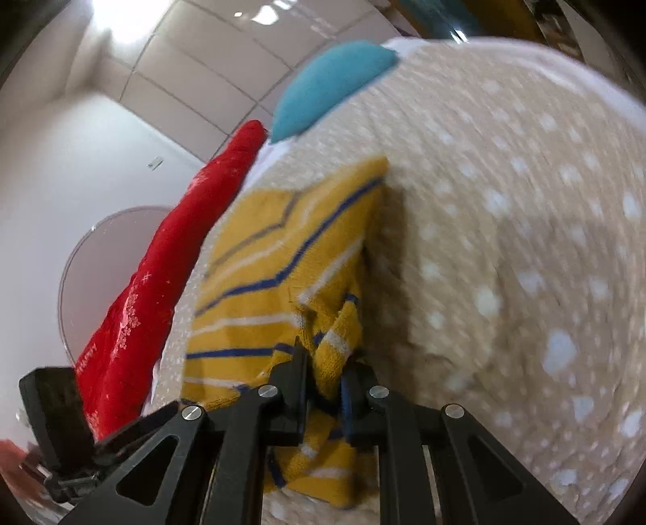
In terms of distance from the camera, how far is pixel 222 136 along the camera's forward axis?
1.801 m

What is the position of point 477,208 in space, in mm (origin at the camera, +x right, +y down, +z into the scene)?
(98, -43, 128)

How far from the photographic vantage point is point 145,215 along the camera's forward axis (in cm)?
139.3

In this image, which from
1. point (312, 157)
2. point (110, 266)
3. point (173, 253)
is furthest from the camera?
point (110, 266)

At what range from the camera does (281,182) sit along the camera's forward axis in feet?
1.449

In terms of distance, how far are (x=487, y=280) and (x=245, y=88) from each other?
6.936ft

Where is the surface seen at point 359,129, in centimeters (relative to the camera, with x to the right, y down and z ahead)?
(5.9, -22.2, 32.2)

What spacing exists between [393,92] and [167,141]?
227.2 cm

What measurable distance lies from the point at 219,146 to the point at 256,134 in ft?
3.830

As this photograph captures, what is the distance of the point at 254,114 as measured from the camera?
1.659 metres

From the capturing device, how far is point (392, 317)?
142mm

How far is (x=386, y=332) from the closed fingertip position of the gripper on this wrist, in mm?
40

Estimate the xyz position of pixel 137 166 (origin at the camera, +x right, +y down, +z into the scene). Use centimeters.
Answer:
(-146.4, -90.5, 145.9)

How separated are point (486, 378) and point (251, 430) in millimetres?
96

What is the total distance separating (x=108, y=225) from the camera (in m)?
1.163

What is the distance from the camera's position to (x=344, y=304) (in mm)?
128

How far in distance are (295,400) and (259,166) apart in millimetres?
926

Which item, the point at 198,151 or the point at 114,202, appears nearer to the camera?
the point at 114,202

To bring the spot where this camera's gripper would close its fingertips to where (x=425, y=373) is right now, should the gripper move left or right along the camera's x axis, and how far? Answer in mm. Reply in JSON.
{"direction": "right", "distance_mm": 51}

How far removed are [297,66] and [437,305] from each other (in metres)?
1.990

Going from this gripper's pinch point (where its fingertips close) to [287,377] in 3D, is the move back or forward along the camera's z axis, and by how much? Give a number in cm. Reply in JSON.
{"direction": "back", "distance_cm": 4.0}

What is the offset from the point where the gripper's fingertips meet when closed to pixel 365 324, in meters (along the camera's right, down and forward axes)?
(0.027, -0.007, 0.025)

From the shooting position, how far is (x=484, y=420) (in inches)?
2.99

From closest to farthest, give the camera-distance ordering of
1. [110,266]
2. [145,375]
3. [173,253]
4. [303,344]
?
[303,344] < [145,375] < [173,253] < [110,266]

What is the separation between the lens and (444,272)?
0.129 metres

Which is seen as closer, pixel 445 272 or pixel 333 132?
pixel 445 272

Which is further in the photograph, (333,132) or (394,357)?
(333,132)
